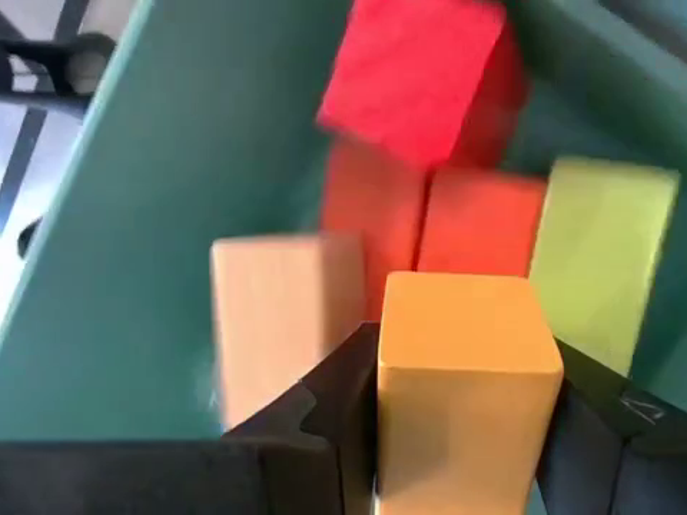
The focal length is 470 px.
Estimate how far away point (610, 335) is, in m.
0.12
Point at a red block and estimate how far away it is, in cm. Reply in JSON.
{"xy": [475, 249], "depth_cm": 12.6}
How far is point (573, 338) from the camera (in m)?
0.12
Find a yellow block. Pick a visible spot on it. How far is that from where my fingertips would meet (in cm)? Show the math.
Where the fingertips would meet: at (450, 343), depth ~ 11.0 cm
Yellow block: at (468, 355), depth ~ 7.2 cm
Ahead = object depth - fingertip depth = 7.2 - 11.0 = -3.8 cm
Right of the fingertips ~ -0.1 cm
Down from the fingertips ~ -0.5 cm
Distance = sqrt(ahead**2 + right**2 + down**2) = sqrt((-3.8)**2 + (-0.1)**2 + (-0.5)**2) = 3.8 cm
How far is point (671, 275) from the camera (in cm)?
13.8
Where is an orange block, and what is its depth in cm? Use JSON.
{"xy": [369, 185], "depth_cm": 13.5}
